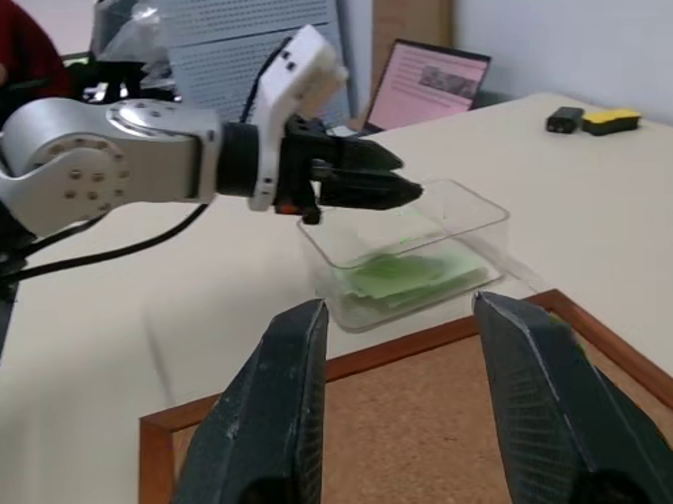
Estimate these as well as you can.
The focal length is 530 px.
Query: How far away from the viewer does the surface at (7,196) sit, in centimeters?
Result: 26.7 centimeters
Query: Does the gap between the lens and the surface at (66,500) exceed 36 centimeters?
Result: no
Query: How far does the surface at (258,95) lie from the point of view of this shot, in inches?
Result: 12.9 inches
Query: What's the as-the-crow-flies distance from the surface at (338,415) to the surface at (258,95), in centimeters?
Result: 19.8 centimeters
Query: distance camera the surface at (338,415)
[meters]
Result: 0.295 meters
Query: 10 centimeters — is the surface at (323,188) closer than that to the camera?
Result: no
